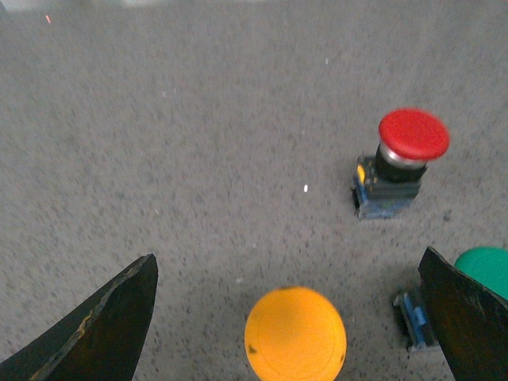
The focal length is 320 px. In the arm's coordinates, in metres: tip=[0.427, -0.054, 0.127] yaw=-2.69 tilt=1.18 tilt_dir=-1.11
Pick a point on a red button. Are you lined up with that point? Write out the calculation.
Red button: pixel (411, 132)
Going straight down, the gripper lands at: (276, 293)
Gap right in the picture ≈ 0.077 m
Gap up in the picture ≈ 0.088 m
Picture right, in the arm's axes = (cos(yaw), sin(yaw)) = (cos(-2.69), sin(-2.69)) = (-0.900, -0.436)
Picture up, in the arm's axes = (-sin(yaw), cos(yaw)) = (0.436, -0.900)
Move = gap right * picture right + gap up * picture up = 0.077 * (-0.900, -0.436) + 0.088 * (0.436, -0.900) = (-0.031, -0.113) m
Target = tip + move = (0.427, -0.054) + (-0.031, -0.113) = (0.396, -0.167) m
Length of the move = sqrt((-0.031)^2 + (-0.113)^2) = 0.117 m
Lined up (within 0.02 m)? 0.117 >= 0.02, so no
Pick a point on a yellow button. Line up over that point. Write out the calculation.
Yellow button: pixel (295, 331)
Going straight down, the gripper lands at: (276, 293)
Gap right in the picture ≈ 0.007 m
Gap up in the picture ≈ -0.013 m
Picture right, in the arm's axes = (cos(yaw), sin(yaw)) = (cos(-2.69), sin(-2.69)) = (-0.900, -0.436)
Picture up, in the arm's axes = (-sin(yaw), cos(yaw)) = (0.436, -0.900)
Move = gap right * picture right + gap up * picture up = 0.007 * (-0.900, -0.436) + (-0.013) * (0.436, -0.900) = (-0.012, 0.009) m
Target = tip + move = (0.427, -0.054) + (-0.012, 0.009) = (0.415, -0.045) m
Length of the move = sqrt((-0.012)^2 + 0.009^2) = 0.015 m
Lined up already (within 0.02 m)? 0.015 < 0.02, so yes
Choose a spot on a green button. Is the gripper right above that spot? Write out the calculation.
Green button: pixel (486, 263)
Going straight down, the gripper lands at: (276, 293)
Gap right in the picture ≈ 0.090 m
Gap up in the picture ≈ 0.014 m
Picture right, in the arm's axes = (cos(yaw), sin(yaw)) = (cos(-2.69), sin(-2.69)) = (-0.900, -0.436)
Picture up, in the arm's axes = (-sin(yaw), cos(yaw)) = (0.436, -0.900)
Move = gap right * picture right + gap up * picture up = 0.090 * (-0.900, -0.436) + 0.014 * (0.436, -0.900) = (-0.075, -0.052) m
Target = tip + move = (0.427, -0.054) + (-0.075, -0.052) = (0.352, -0.106) m
Length of the move = sqrt((-0.075)^2 + (-0.052)^2) = 0.091 m
Lined up (within 0.02 m)? 0.091 >= 0.02, so no
